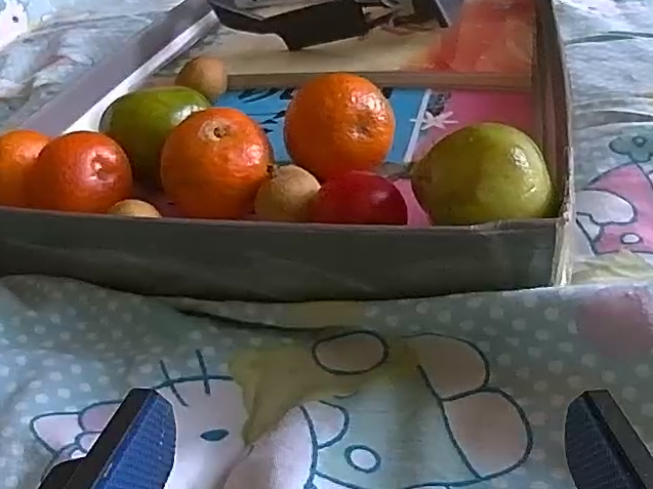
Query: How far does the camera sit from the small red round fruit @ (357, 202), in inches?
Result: 7.3
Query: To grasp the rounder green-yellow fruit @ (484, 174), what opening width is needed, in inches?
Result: 1.5
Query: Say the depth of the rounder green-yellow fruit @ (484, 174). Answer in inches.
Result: 6.3
